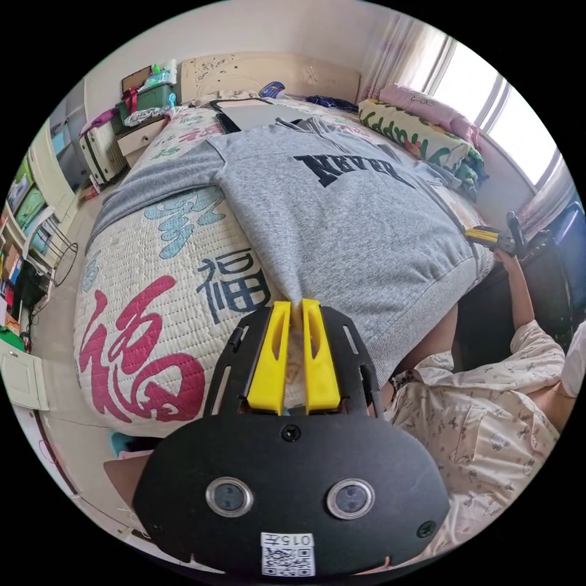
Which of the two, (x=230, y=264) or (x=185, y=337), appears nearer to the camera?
(x=185, y=337)

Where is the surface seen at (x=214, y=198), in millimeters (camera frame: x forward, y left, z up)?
(342, 198, 243)

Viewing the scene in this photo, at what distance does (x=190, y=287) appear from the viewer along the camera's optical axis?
25.1 centimetres

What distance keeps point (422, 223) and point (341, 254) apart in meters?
0.341

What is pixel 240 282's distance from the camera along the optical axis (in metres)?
0.266

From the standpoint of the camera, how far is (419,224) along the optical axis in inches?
15.65

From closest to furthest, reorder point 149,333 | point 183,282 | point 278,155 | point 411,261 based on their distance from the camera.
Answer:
point 149,333 < point 183,282 < point 411,261 < point 278,155

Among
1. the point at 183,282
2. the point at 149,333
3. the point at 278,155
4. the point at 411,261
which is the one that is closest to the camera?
the point at 149,333

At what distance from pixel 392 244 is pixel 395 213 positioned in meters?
0.134

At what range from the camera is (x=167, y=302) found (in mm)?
230

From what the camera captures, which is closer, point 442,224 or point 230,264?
point 230,264

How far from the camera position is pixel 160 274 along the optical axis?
0.245 meters

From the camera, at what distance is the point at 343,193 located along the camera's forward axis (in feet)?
1.228

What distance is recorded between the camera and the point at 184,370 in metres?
0.206

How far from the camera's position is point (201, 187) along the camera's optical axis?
0.353 meters

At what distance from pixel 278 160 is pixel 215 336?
49.6cm

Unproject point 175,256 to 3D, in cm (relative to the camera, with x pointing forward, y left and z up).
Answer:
(26.9, 22.8, 8.1)

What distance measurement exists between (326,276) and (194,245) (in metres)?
0.256

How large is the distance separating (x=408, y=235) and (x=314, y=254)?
10.78 inches

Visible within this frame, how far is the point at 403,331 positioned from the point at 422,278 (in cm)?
13.8

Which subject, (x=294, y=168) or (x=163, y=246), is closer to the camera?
(x=163, y=246)

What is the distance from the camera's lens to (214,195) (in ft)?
1.134

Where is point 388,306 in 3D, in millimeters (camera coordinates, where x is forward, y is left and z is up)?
(279, -163, -13)
